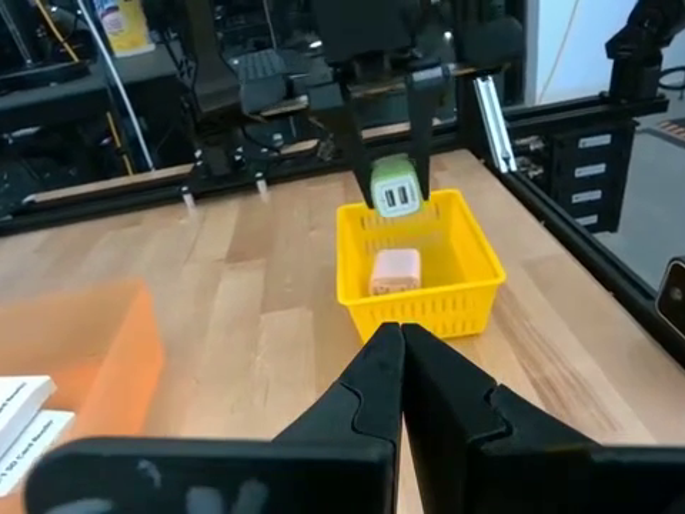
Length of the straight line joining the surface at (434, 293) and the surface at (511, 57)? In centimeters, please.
~15.5 centimeters
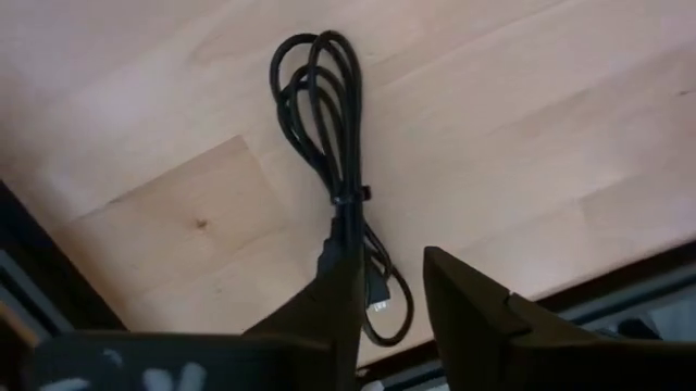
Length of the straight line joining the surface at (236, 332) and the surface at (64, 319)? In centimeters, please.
~7.8 centimeters
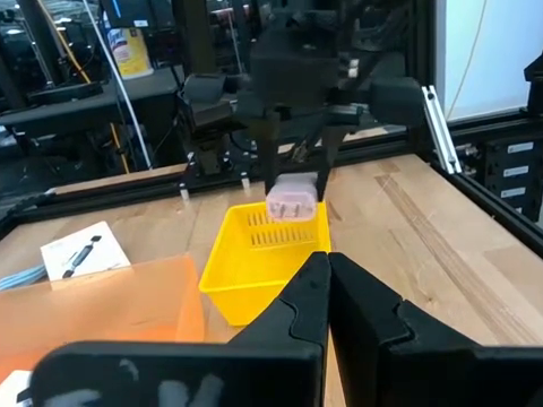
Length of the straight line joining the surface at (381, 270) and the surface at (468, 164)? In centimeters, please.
~40.1 centimeters
